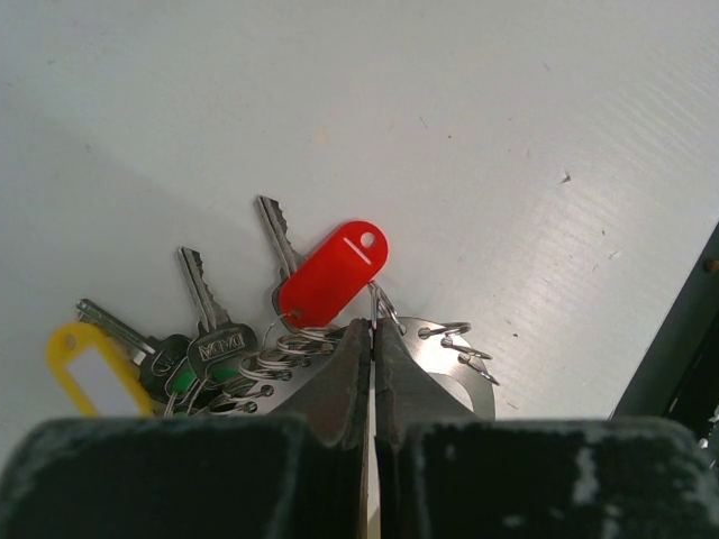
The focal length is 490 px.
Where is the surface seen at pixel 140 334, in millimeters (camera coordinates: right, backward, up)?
(-80, -181, -24)

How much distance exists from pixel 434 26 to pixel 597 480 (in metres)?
0.20

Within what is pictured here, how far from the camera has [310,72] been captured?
0.19m

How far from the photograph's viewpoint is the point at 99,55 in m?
0.18

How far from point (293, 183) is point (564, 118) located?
0.11 m

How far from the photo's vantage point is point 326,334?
18.4 centimetres

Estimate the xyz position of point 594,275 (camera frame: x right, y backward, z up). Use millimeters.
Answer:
(98, -197, -3)

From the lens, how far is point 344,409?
0.08m

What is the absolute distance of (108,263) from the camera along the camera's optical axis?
181mm

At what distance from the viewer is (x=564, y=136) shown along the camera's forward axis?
0.646 ft

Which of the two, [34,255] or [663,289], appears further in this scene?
[663,289]

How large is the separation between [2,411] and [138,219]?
8.3 cm

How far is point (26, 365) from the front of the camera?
0.18 metres

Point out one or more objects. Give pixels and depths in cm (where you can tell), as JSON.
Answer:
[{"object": "yellow tag", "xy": [92, 371], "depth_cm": 17.9}, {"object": "red tag", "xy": [334, 273], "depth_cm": 18.2}, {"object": "bench", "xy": [574, 135], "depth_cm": 19.7}, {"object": "keyring", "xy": [448, 376]}]

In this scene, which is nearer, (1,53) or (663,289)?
(1,53)

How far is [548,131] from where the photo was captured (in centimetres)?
19.6

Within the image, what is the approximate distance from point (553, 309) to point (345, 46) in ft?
0.44
